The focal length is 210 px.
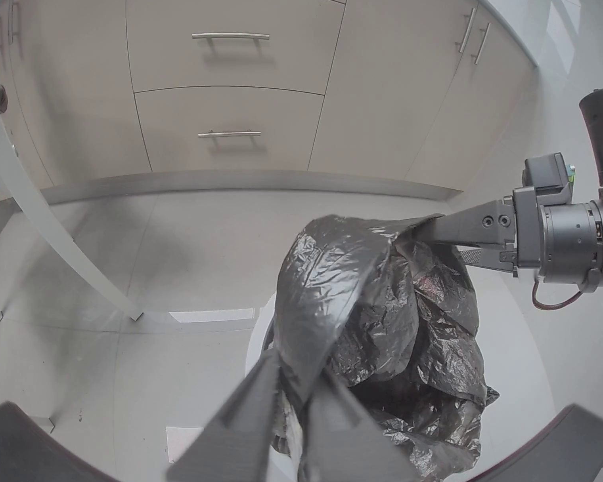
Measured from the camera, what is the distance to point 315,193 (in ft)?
2.397

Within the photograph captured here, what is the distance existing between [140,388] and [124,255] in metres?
0.331

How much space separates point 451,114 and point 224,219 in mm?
793

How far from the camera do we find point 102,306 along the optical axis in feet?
1.051

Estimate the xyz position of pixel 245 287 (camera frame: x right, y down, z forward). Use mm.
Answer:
(-124, 104, 441)

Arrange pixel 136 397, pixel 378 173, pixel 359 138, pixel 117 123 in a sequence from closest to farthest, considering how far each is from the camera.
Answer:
pixel 136 397
pixel 117 123
pixel 359 138
pixel 378 173

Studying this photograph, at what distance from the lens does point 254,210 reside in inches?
24.07

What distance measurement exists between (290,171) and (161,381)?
0.645 m

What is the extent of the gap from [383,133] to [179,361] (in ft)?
2.485

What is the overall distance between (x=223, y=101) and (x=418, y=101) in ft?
1.734

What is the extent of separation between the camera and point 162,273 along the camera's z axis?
413 millimetres

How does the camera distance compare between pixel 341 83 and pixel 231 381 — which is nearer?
pixel 231 381

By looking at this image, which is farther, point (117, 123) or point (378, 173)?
point (378, 173)

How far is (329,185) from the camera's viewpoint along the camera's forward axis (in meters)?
0.735

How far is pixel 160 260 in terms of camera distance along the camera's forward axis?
43.4 centimetres

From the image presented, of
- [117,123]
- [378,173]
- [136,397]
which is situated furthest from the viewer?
[378,173]

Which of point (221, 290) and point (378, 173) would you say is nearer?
point (221, 290)

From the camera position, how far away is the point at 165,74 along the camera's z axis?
311 mm

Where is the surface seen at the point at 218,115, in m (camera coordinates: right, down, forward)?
(-0.193, -0.303, 0.420)

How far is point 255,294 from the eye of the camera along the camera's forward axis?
43.5 cm

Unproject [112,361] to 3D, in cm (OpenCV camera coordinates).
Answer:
(-36.3, 23.4, 26.2)

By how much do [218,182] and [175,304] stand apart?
41.1cm

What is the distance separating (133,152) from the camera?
414 millimetres
